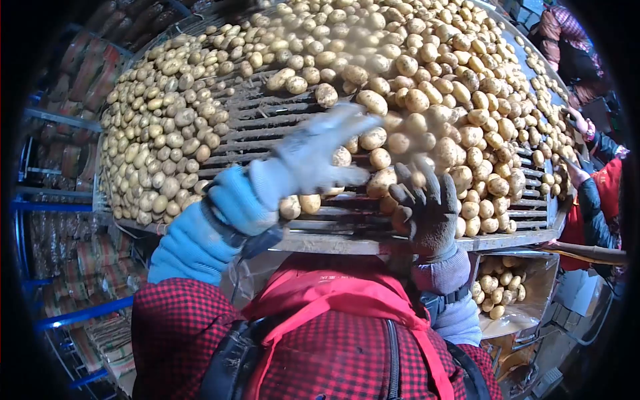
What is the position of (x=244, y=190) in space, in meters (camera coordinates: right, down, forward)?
(-0.087, -0.015, 0.215)

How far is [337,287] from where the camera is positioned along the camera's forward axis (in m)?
0.257

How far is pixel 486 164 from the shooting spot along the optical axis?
36.3 cm

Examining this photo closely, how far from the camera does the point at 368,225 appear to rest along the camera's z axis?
422 mm

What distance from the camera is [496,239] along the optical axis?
1.118 ft

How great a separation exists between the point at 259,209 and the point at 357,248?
213 millimetres

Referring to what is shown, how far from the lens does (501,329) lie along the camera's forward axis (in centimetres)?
34.7

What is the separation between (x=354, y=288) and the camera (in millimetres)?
262

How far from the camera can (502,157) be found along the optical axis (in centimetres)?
33.5

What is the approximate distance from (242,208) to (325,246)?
0.205 m

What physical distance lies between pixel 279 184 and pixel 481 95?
0.460 metres

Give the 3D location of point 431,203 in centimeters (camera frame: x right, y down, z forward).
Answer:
(18.4, -0.1, 31.6)

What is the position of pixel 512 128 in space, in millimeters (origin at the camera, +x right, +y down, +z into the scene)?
(456, -183, 308)

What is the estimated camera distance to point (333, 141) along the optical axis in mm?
235

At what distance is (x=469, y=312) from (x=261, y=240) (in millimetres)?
385

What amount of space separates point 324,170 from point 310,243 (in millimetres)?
180

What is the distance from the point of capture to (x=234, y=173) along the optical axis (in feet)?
0.727
